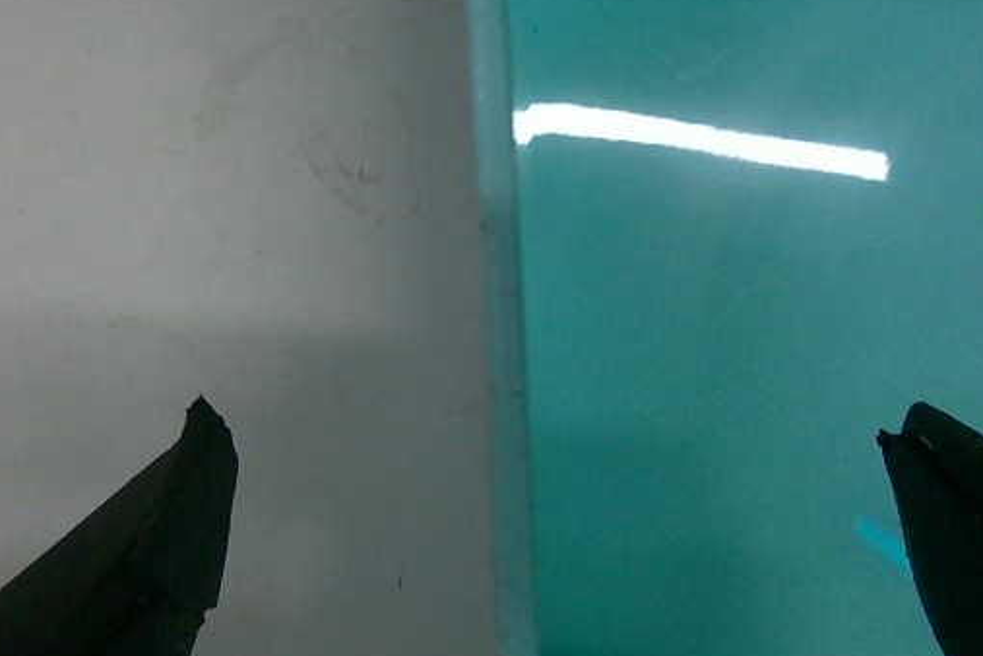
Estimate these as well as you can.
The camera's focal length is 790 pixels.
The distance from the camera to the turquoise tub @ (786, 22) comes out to 183 mm.
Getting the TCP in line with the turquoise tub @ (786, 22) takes 60 mm to the right and 27 mm up.
